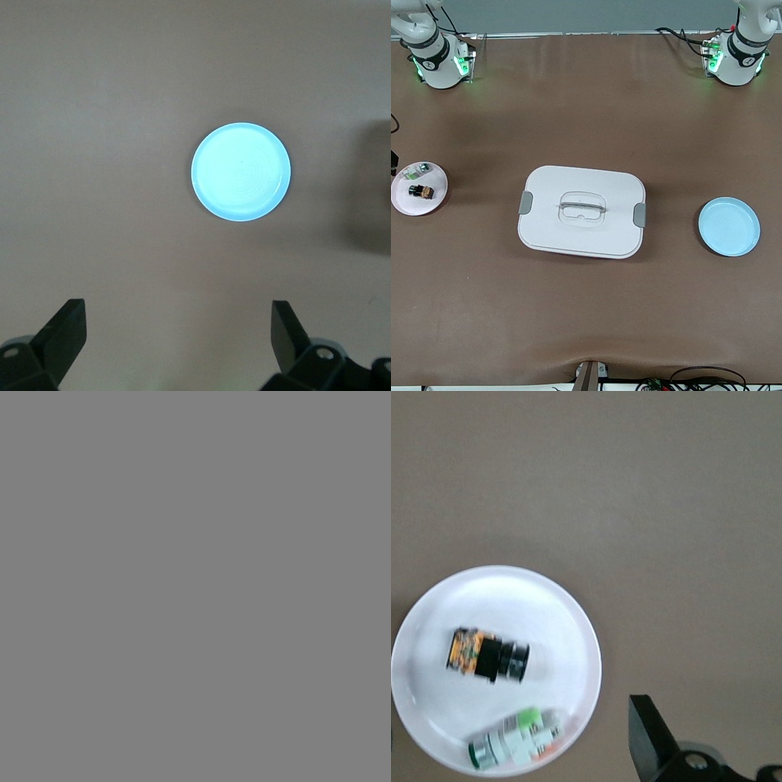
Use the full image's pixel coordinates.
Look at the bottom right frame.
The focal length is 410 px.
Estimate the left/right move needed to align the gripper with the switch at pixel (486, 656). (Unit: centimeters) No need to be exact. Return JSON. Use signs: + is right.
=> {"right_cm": -3}
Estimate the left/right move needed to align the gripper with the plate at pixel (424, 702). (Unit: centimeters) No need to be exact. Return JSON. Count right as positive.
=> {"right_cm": -9}
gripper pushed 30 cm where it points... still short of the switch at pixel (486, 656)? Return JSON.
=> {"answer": false}
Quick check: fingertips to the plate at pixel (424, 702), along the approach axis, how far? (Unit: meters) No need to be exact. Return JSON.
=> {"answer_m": 0.19}
